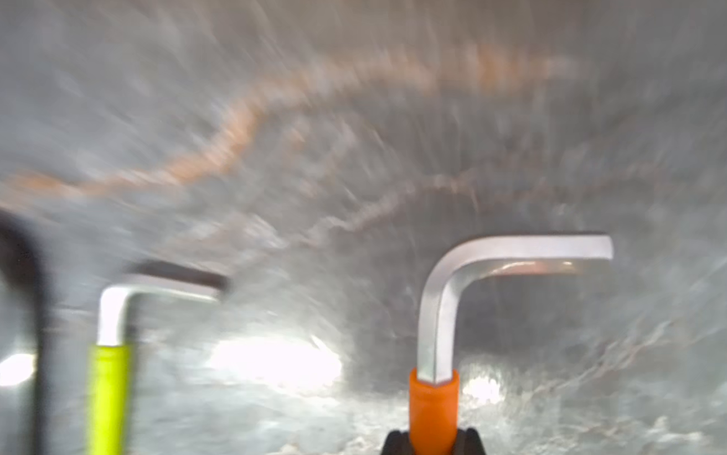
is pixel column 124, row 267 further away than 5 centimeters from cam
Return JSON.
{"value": true}
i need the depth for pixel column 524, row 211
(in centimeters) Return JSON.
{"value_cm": 10.7}
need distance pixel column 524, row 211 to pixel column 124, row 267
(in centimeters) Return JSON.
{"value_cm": 12.1}
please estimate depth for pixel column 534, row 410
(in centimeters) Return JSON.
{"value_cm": 11.5}
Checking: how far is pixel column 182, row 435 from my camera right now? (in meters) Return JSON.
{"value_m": 0.129}
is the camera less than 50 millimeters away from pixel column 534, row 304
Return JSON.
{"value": false}
